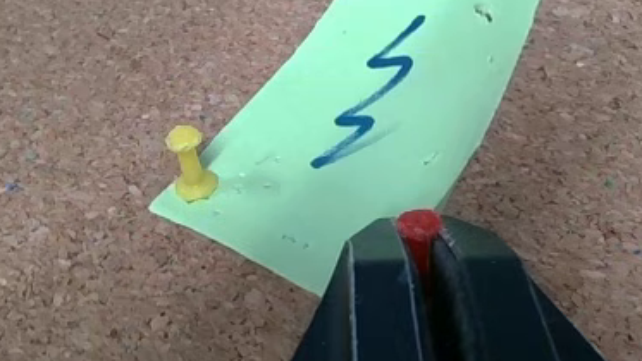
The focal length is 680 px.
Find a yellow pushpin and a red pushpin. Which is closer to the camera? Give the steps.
Yellow pushpin: at (188, 162), depth ≈ 12.1 cm
Red pushpin: at (420, 226), depth ≈ 9.7 cm
Compare the depths: 9.7 < 12.1
Closer to the camera: red pushpin
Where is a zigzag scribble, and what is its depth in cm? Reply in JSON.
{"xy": [367, 121], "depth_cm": 13.9}
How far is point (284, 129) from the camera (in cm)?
13.8
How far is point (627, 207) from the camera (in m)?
0.123
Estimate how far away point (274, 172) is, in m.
0.130
